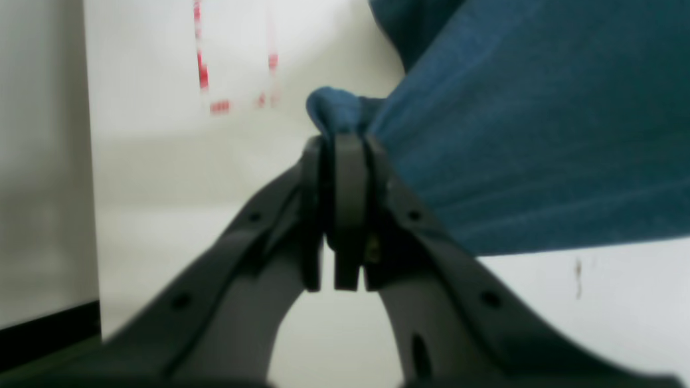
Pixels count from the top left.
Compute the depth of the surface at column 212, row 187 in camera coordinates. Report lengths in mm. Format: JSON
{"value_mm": 352}

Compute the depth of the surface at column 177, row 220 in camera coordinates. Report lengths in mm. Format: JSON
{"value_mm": 364}

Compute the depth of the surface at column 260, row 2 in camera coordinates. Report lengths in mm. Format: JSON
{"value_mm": 335}

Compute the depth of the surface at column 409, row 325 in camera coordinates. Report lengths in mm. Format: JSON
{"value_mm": 87}

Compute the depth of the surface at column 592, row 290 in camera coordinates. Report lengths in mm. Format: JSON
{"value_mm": 254}

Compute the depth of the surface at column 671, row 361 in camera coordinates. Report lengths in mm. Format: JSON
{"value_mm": 242}

